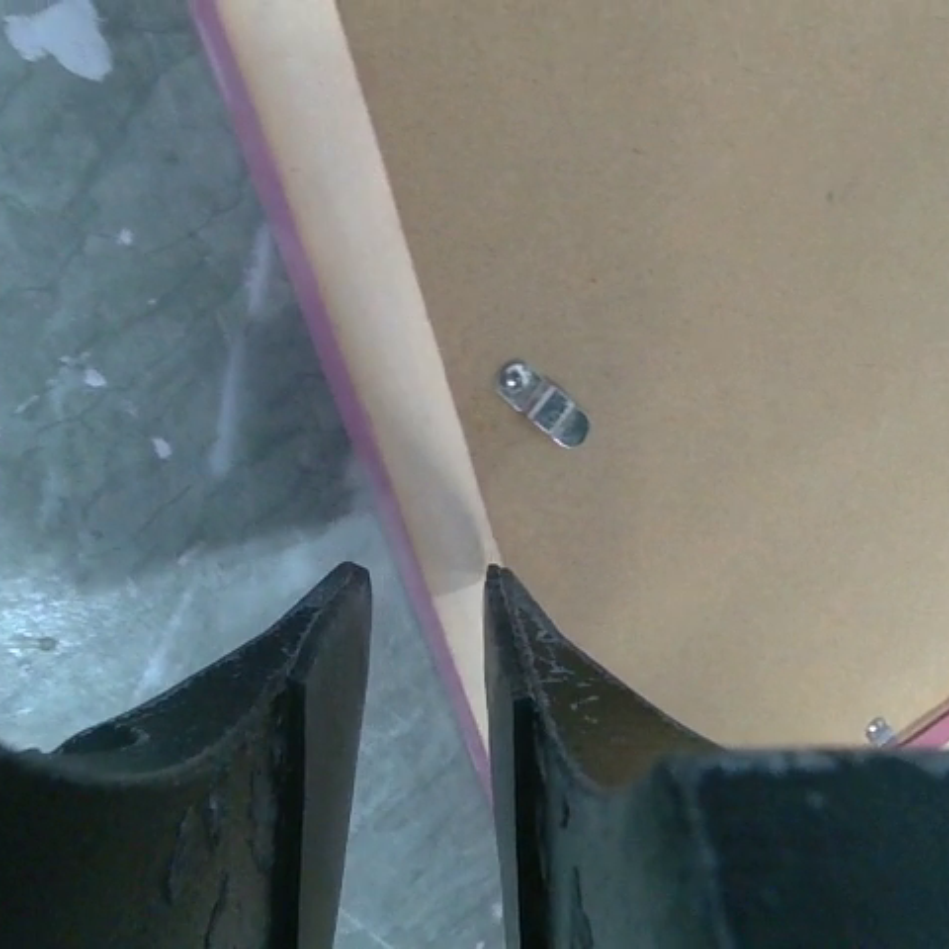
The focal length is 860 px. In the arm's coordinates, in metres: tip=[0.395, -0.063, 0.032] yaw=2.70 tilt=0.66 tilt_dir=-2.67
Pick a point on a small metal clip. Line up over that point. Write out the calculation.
Small metal clip: at (538, 400)
Going straight down, the gripper lands at: (386, 537)
Offset right in the image: about 0.030 m
Offset up in the image: about 0.026 m
Image right, in the arm's axes = (cos(yaw), sin(yaw)) = (cos(2.70), sin(2.70)) = (-0.904, 0.427)
Image up, in the arm's axes = (-sin(yaw), cos(yaw)) = (-0.427, -0.904)
Move = offset right * image right + offset up * image up = 0.030 * (-0.904, 0.427) + 0.026 * (-0.427, -0.904) = (-0.038, -0.011) m
New position = tip + move = (0.395, -0.063) + (-0.038, -0.011) = (0.357, -0.074) m
Length of the move = sqrt((-0.038)^2 + (-0.011)^2) = 0.040 m
Lined up already (within 0.02 m)? 0.040 >= 0.02, so no
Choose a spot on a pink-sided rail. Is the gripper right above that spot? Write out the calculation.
Pink-sided rail: at (433, 633)
Going straight down, the gripper lands at: (386, 537)
Offset right in the image: about 0.011 m
Offset up in the image: about -0.026 m
Image right, in the arm's axes = (cos(yaw), sin(yaw)) = (cos(2.70), sin(2.70)) = (-0.904, 0.427)
Image up, in the arm's axes = (-sin(yaw), cos(yaw)) = (-0.427, -0.904)
Move = offset right * image right + offset up * image up = 0.011 * (-0.904, 0.427) + (-0.026) * (-0.427, -0.904) = (0.001, 0.028) m
New position = tip + move = (0.395, -0.063) + (0.001, 0.028) = (0.396, -0.035) m
Length of the move = sqrt(0.001^2 + 0.028^2) = 0.028 m
Lined up (within 0.02 m)? 0.028 >= 0.02, so no
